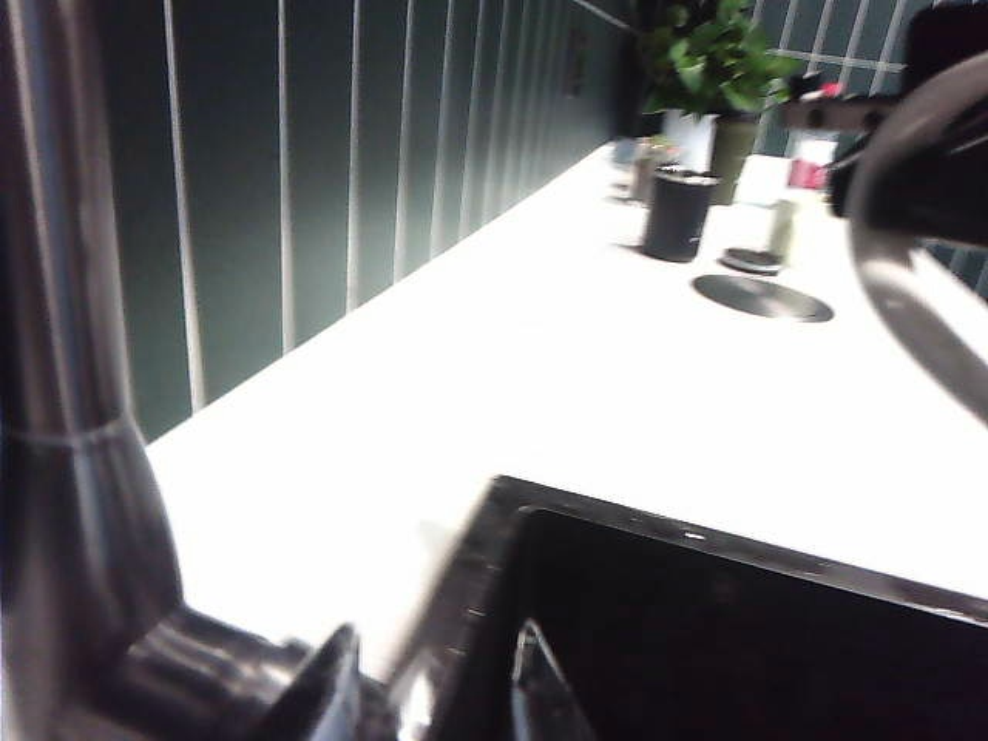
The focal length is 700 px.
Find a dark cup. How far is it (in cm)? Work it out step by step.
Location: (680, 215)
Edge pixels: (664, 259), (688, 168)
Span in the image = sqrt((688 - 664)**2 + (259 - 168)**2) = 94 px
True span ~ 11.7 cm
Distance = focal length * true span / span in the image = 700 * 11.7 / 94 = 87.1 cm
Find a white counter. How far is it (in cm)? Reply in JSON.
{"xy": [510, 355], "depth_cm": 57.6}
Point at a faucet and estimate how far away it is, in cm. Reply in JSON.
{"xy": [64, 388], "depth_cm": 13.8}
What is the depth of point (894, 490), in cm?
44.9
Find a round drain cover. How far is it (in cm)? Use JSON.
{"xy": [760, 297], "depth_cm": 80.4}
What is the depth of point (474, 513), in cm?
37.6
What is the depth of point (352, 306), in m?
0.466
